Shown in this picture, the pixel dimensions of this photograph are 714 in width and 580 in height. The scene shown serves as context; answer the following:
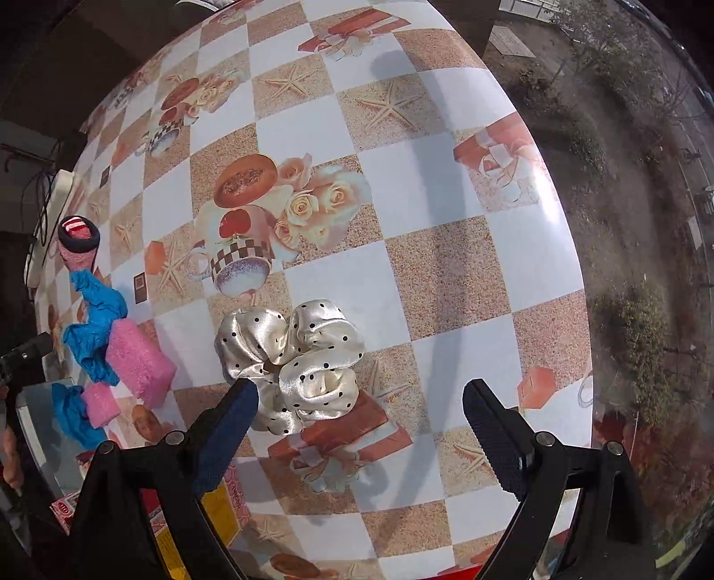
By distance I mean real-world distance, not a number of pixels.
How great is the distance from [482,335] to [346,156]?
0.526ft

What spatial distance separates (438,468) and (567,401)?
0.395 feet

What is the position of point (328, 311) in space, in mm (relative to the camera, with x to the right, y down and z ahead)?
(-20, 4, 173)

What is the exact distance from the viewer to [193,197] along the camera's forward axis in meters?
0.20

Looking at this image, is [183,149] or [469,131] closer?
[469,131]

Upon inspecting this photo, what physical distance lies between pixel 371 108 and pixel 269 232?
127 mm

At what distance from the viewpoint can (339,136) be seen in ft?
0.59

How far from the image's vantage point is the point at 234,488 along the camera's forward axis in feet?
0.62

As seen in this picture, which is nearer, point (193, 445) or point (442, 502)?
point (193, 445)

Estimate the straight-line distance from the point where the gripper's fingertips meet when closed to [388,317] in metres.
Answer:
0.06

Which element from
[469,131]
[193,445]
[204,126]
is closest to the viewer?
[193,445]

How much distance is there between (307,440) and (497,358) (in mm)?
154

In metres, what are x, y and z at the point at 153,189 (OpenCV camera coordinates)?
(-0.210, -0.117, 0.204)

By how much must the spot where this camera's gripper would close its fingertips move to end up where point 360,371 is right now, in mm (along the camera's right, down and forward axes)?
(-1, 10, 57)

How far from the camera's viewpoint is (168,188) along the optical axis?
0.660 feet

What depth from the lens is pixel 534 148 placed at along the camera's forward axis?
0.536 ft

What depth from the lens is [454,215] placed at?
0.17 m

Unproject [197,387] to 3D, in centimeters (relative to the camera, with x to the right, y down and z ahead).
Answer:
(-14.3, 7.3, 20.4)

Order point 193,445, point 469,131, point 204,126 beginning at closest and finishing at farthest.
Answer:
1. point 193,445
2. point 469,131
3. point 204,126

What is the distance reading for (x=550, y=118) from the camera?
0.70 meters

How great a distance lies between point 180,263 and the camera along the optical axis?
0.660 feet

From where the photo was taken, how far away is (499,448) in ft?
0.23

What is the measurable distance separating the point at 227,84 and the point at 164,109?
96 mm

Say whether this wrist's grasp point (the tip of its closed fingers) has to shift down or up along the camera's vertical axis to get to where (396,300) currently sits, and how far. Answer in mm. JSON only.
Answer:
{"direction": "up", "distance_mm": 40}

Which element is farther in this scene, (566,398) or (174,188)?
(174,188)

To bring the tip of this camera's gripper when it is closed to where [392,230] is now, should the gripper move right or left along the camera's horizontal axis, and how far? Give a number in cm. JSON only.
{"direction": "right", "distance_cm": 2.1}

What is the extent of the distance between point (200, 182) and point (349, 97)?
0.15 meters
